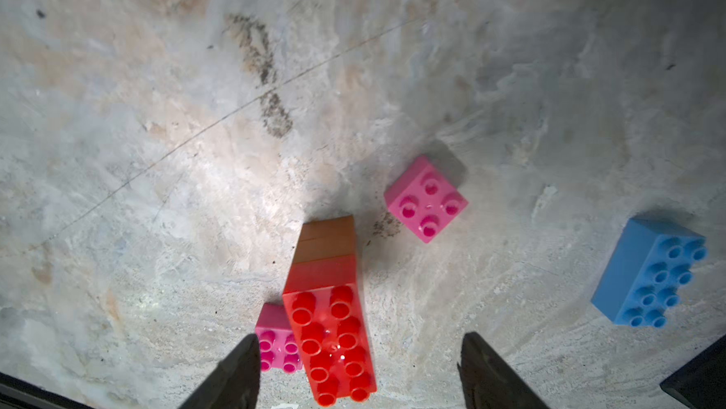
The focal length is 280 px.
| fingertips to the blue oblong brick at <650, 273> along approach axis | 2.6 inches |
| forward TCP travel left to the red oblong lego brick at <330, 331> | 0.8 inches |
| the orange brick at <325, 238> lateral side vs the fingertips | Left |
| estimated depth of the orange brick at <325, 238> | 5.8 inches |
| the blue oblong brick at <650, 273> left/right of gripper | Right |
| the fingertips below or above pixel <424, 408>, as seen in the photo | Above |
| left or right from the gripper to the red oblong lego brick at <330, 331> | Left |
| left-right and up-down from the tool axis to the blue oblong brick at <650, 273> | Right: 6.9 inches, down: 1.1 inches |
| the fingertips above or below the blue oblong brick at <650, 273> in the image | Below |
